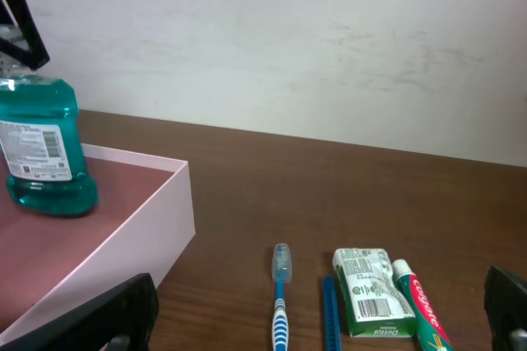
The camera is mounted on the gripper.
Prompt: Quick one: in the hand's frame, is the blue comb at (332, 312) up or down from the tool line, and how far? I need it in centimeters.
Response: The gripper's vertical error to the blue comb at (332, 312), expressed in its own frame, is 15.1 cm down.

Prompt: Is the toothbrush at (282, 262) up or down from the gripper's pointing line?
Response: For pointing at the toothbrush at (282, 262), the required vertical shift in the gripper frame is down.

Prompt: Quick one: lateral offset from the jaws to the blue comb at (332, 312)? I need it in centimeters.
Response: Should be 2.0 cm to the right.

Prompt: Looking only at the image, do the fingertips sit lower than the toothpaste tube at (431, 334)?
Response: No.

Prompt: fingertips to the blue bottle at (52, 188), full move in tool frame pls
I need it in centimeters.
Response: In the end effector's own frame, reaching the blue bottle at (52, 188) takes a move of 25.1 cm to the left, 6.8 cm down and 19.9 cm forward.

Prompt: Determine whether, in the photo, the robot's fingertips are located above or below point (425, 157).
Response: In the photo, the robot's fingertips are below point (425, 157).

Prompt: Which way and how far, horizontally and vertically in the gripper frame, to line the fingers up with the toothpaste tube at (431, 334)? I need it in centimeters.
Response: The gripper should go 9.9 cm to the right and 15.2 cm down.

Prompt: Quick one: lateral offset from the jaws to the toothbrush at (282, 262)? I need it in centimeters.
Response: Should be 2.6 cm to the left.

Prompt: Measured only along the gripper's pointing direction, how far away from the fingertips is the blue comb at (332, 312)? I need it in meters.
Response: About 0.128 m.

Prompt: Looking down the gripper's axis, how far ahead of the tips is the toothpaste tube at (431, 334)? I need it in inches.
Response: It's 4.2 in.

